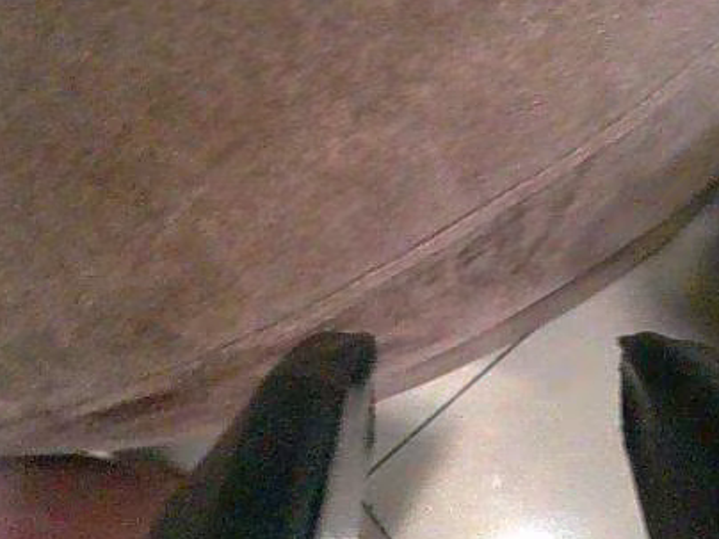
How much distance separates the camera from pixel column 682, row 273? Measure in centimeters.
48.5 cm
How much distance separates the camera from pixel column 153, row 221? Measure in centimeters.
16.7 cm
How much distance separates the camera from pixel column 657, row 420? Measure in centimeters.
8.2 cm
